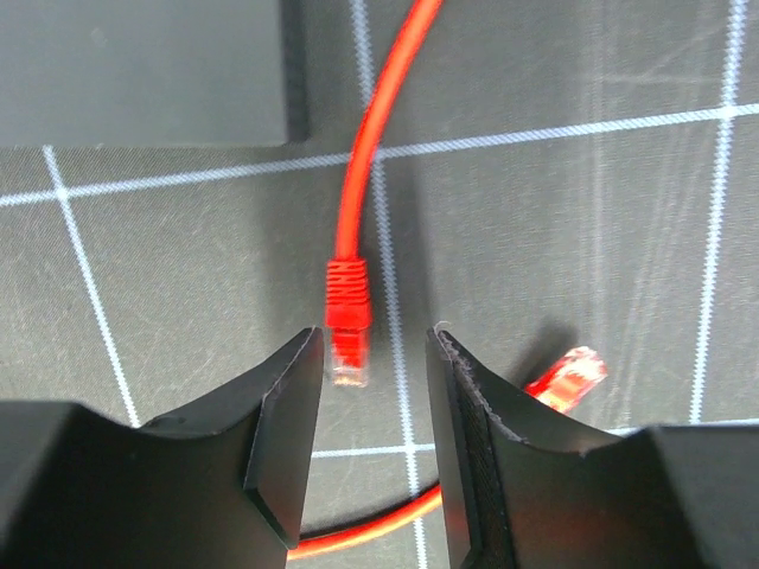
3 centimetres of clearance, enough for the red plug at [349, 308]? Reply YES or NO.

YES

